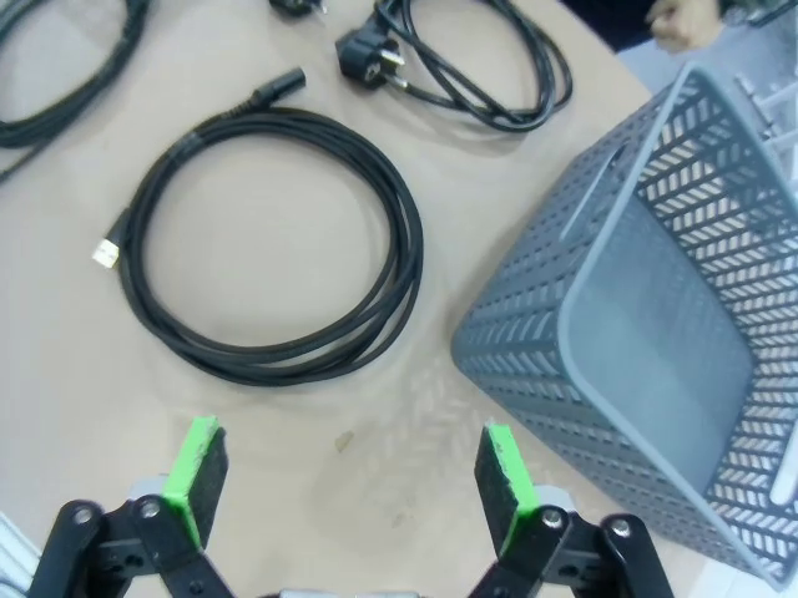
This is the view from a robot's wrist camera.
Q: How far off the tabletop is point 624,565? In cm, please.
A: 18.9 centimeters
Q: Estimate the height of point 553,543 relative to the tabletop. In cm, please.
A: 17.9 centimeters
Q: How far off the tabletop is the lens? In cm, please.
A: 25.2 centimeters
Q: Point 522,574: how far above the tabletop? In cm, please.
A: 18.3 centimeters
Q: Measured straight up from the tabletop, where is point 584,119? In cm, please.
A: 0.0 centimeters
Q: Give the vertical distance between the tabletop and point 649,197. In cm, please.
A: 1.7 centimeters
